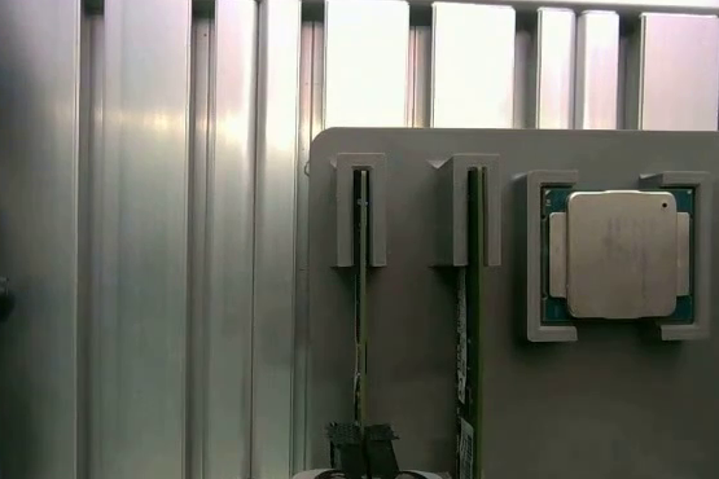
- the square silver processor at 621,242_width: 3.8 centimetres.
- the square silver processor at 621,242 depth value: 17.0 centimetres.
